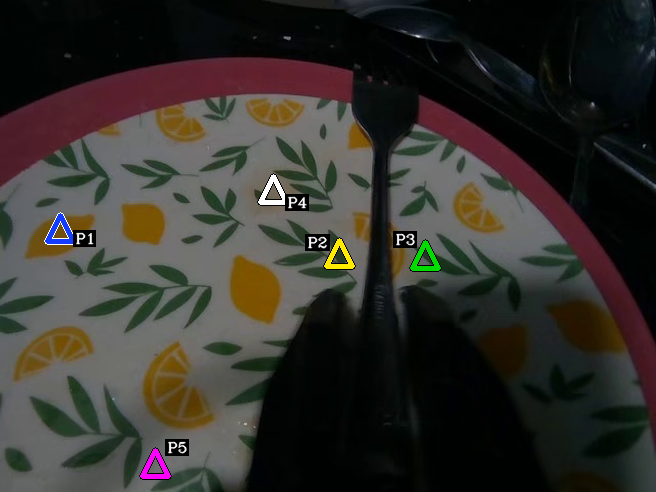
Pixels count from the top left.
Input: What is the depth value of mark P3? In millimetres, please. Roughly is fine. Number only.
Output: 121
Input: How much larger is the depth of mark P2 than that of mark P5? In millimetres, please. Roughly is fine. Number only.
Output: 32
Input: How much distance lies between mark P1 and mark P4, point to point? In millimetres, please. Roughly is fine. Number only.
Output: 59
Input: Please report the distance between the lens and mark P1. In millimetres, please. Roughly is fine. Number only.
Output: 112
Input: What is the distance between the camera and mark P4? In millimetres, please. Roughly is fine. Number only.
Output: 128
